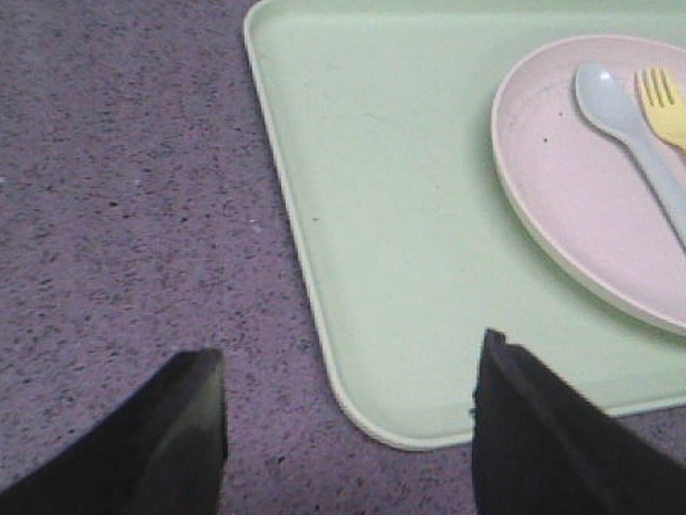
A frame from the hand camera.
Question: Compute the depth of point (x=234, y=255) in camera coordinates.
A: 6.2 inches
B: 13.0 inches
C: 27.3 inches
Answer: B

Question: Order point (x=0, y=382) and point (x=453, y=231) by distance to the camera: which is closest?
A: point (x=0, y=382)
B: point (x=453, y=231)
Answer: A

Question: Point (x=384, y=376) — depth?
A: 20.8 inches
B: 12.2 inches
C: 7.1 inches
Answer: B

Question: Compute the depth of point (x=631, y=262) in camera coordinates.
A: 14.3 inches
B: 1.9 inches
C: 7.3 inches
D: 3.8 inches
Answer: A

